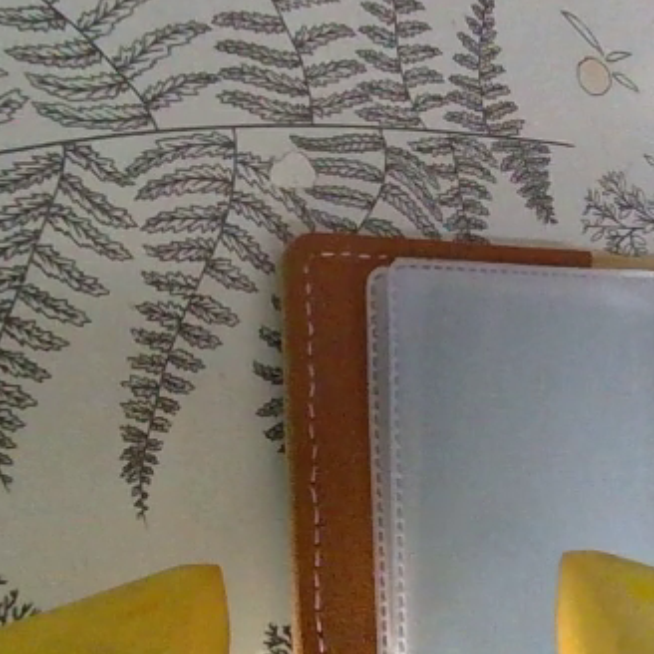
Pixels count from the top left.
Looking at the image, how far left or right of the fingertips is the card holder seen at (611, 431)?
1) right: 4 centimetres
2) left: 4 centimetres
1
Along the line the hand is pointing, how far ahead of the fingertips does the card holder seen at (611, 431) lie?
1) 2 centimetres
2) 4 centimetres
2
